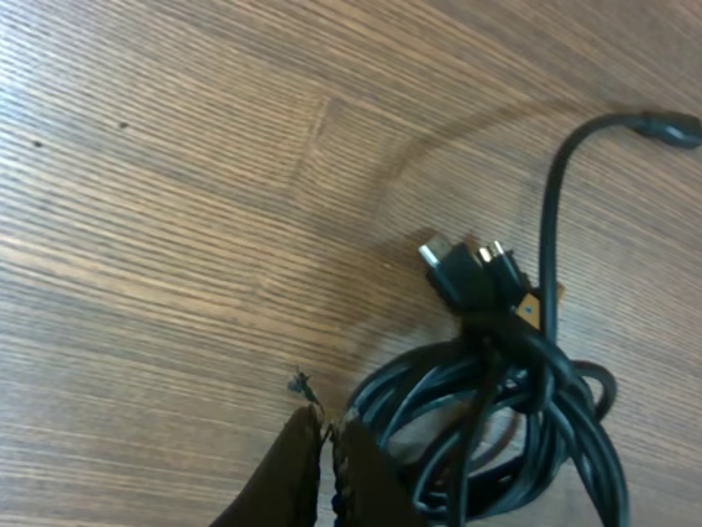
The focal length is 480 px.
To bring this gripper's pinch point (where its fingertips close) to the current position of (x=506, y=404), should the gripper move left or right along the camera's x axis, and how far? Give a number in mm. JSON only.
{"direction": "right", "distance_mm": 60}

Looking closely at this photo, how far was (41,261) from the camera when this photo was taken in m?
0.156

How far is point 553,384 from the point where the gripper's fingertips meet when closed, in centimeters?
9.6

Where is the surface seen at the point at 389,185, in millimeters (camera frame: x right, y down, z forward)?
(15, -32, 193)

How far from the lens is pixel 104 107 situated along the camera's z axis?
0.155 meters

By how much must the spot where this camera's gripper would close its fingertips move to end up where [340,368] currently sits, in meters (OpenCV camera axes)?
(0.000, 0.010, 0.104)

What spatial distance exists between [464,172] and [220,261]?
10.7 cm

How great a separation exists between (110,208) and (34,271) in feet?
0.108

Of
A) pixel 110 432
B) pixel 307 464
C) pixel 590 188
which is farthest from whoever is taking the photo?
pixel 590 188

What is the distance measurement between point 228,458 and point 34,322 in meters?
0.090

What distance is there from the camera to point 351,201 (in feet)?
0.620

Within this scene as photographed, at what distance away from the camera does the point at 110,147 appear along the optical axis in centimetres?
15.8

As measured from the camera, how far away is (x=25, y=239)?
0.505 feet

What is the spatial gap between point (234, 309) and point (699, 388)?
266 millimetres

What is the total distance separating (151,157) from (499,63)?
144mm

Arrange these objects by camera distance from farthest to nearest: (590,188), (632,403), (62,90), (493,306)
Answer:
(632,403)
(590,188)
(493,306)
(62,90)

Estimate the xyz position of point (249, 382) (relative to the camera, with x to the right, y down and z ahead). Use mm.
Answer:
(-41, 47, 187)

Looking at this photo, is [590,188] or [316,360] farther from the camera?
[590,188]

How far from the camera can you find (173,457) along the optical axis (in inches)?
7.18

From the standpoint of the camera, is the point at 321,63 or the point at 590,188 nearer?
the point at 321,63

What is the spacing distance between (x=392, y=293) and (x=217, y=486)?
0.107 metres

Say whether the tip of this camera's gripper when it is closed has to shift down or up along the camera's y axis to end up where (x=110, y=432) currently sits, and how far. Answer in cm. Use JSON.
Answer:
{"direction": "down", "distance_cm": 2.9}

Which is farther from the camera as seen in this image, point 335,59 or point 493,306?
point 493,306

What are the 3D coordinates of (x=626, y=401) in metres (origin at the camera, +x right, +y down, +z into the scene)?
(0.148, 0.074, 0.258)

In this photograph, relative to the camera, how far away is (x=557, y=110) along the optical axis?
0.213m

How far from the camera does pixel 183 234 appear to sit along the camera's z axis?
0.170 meters

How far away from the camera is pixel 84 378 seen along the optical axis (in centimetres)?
16.7
